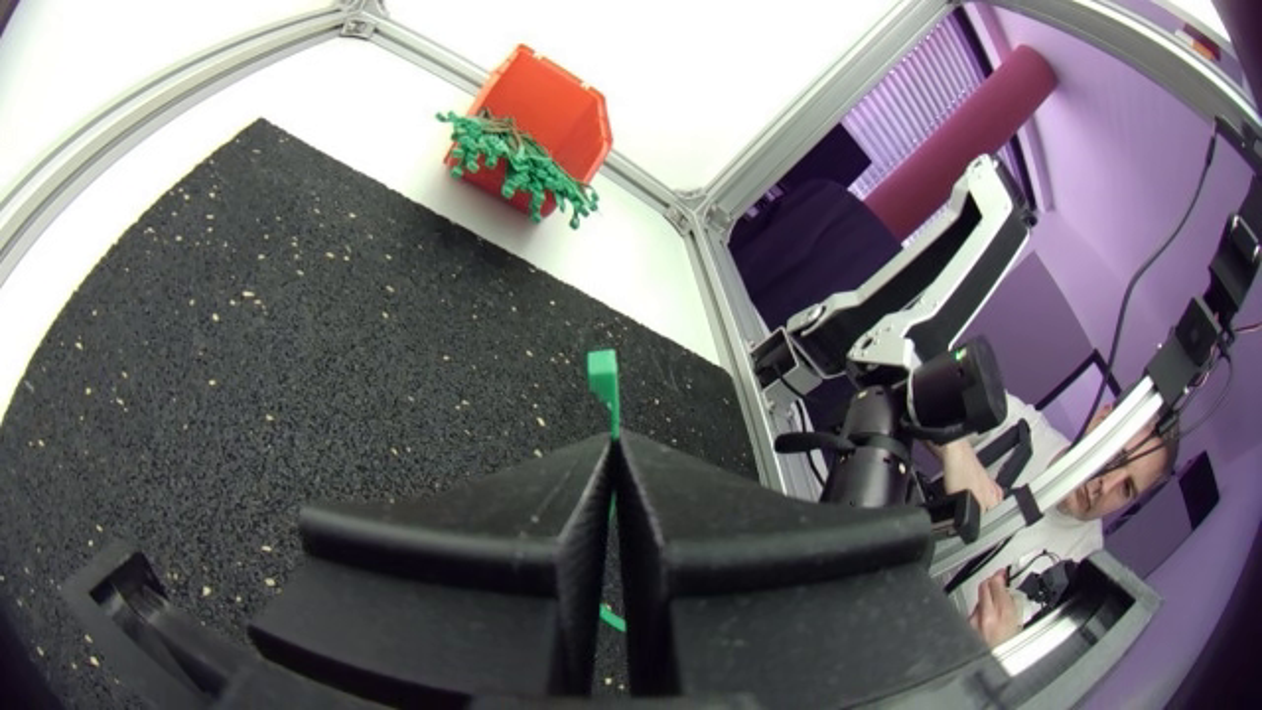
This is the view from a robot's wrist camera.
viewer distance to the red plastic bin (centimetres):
55
